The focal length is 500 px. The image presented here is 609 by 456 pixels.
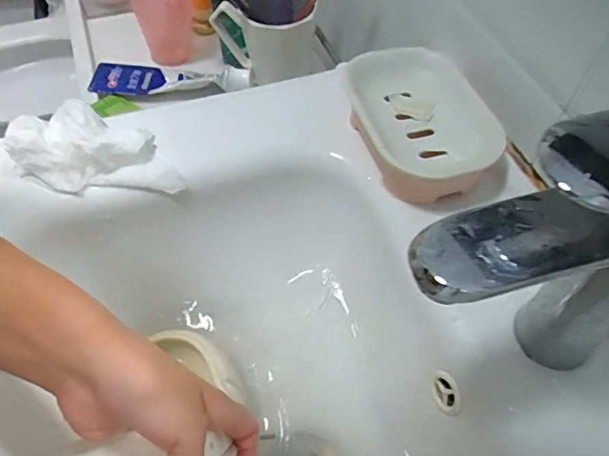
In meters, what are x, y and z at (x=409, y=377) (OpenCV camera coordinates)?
(0.079, 0.113, 0.374)

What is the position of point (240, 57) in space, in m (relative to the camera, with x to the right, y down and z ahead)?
(-0.079, -0.210, 0.609)

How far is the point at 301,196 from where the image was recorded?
1.431ft

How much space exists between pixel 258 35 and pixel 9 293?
41.8 cm

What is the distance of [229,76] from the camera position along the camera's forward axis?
0.599 metres

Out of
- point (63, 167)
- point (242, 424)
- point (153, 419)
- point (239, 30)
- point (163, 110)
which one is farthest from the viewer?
point (239, 30)

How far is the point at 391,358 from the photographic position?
39.7cm

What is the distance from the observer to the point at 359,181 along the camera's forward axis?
0.420 m

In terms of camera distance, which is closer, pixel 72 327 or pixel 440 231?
pixel 440 231

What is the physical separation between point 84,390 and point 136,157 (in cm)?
20.0

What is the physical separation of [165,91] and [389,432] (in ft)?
1.480

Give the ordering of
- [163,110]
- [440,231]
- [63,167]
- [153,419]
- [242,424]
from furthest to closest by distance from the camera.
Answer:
[163,110]
[63,167]
[242,424]
[153,419]
[440,231]

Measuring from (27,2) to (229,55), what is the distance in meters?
1.196

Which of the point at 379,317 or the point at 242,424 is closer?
the point at 242,424

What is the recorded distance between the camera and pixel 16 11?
1.472 m

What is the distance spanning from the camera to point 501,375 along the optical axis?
32.4 centimetres

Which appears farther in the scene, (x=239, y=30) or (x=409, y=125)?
(x=239, y=30)

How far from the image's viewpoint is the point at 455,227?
20.1cm

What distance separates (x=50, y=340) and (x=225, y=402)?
3.99 inches

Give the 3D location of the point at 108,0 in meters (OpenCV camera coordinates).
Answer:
(-0.272, -0.316, 0.689)

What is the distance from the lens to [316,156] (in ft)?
1.407

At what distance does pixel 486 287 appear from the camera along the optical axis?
18.7 cm

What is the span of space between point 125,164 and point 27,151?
0.070 meters
